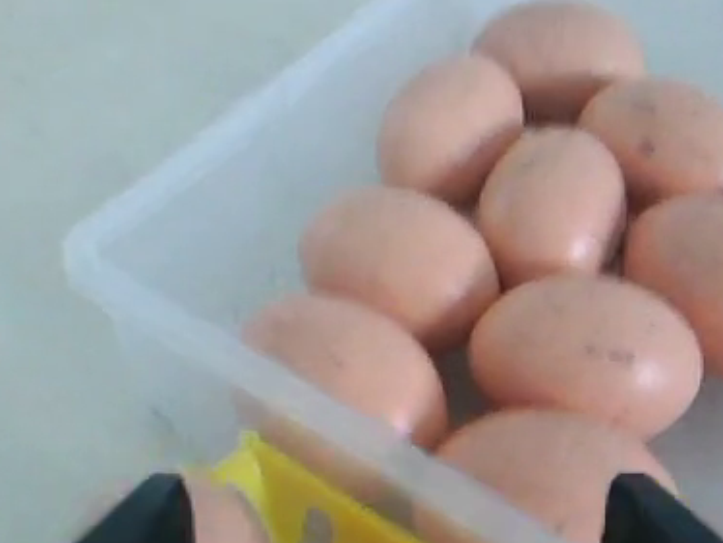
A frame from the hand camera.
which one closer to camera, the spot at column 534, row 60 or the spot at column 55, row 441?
spot at column 55, row 441
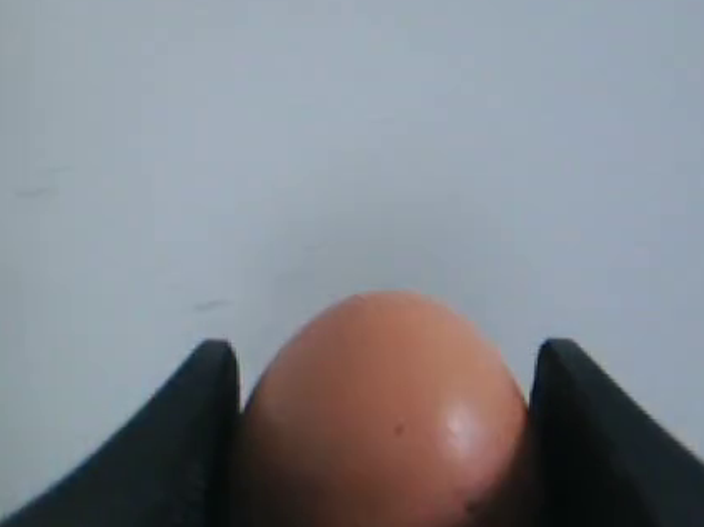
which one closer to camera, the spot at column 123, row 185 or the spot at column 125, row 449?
spot at column 125, row 449
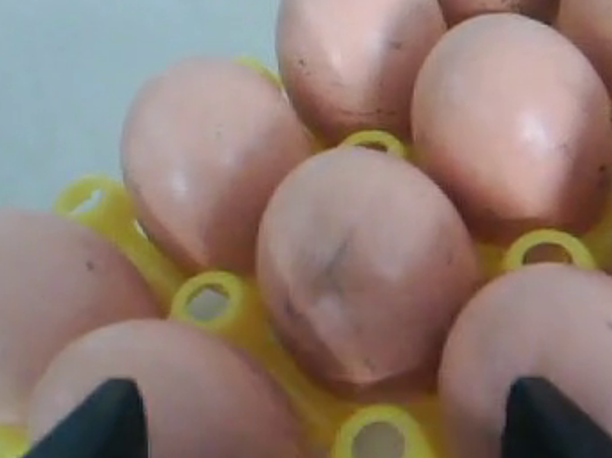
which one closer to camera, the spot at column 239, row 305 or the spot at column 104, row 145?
spot at column 239, row 305
